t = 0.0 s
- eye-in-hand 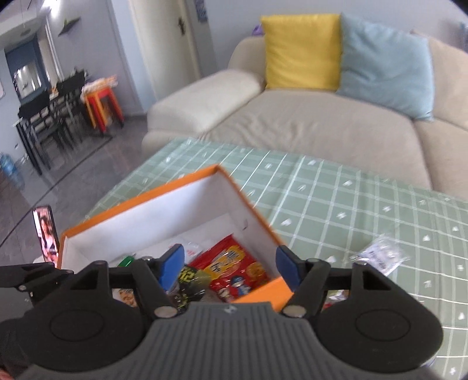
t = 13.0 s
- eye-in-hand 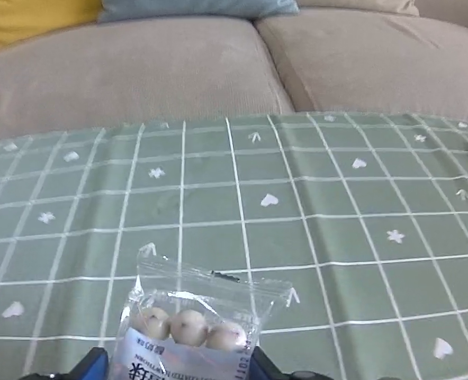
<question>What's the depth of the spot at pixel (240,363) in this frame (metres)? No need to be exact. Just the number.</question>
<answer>0.12</answer>
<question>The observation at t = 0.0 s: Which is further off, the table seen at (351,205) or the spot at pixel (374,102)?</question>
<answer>spot at pixel (374,102)</answer>
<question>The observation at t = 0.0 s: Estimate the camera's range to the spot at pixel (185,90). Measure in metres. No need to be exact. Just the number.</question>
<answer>0.87</answer>
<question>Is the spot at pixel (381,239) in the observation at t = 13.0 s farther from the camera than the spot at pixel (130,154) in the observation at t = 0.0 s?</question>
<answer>no</answer>
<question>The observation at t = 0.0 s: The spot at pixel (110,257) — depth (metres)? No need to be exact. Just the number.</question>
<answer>0.35</answer>
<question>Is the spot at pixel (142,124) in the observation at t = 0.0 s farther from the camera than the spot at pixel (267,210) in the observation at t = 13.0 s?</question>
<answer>yes</answer>
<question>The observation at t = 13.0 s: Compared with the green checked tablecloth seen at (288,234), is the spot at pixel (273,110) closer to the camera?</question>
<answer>no</answer>
